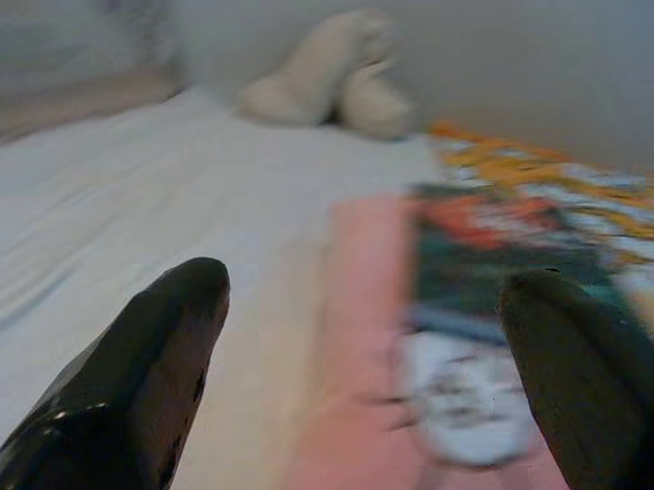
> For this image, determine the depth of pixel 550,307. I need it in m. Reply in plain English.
Estimated at 0.080 m.
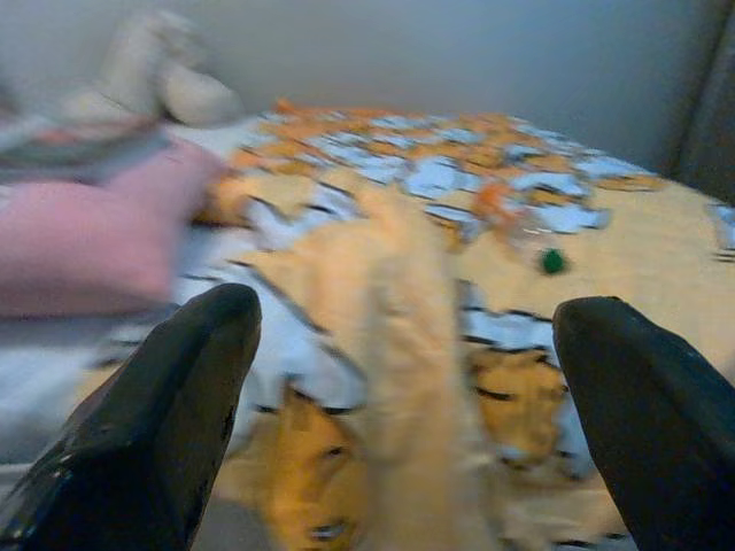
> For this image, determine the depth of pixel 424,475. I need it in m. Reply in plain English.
Estimated at 0.387 m.
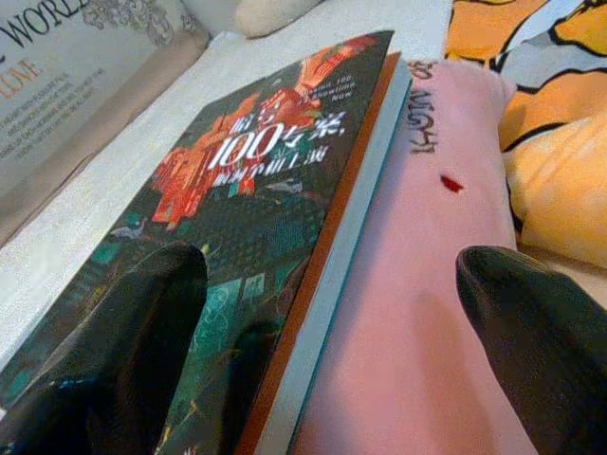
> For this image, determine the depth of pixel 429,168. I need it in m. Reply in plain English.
Estimated at 0.167 m.
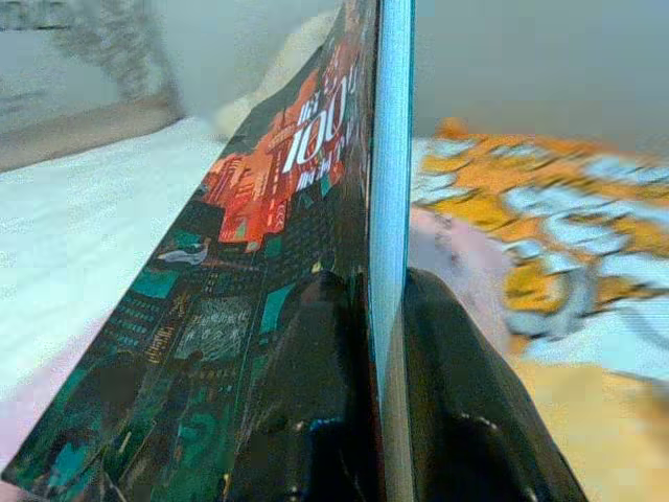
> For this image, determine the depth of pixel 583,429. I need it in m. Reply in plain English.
Estimated at 0.238 m.
